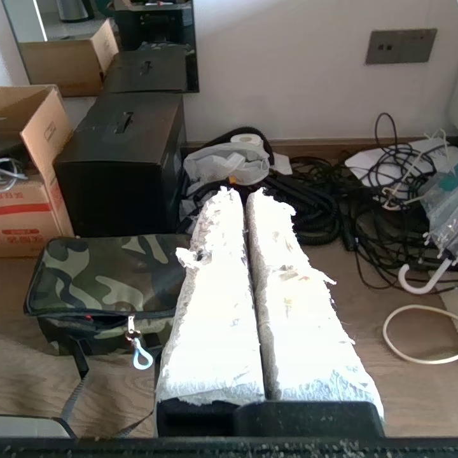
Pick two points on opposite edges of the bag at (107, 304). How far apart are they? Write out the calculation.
True size ≈ 22.9 cm
Endpoints: (105, 237), (109, 352)
Apparent size = √((109 − 105)² + (352 − 237)²) = 115 px
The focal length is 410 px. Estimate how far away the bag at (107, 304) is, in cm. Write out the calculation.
Distance from the camera = focal length × true size / apparent size = 410 × 22.9 / 115 = 81.6 cm
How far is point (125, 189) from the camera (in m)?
0.984
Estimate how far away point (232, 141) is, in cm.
128.5
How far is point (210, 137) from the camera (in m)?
1.350
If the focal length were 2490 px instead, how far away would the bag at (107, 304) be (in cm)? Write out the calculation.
Distance from the camera = focal length × true size / apparent size = 2490 × 22.9 / 115 = 495.8 cm
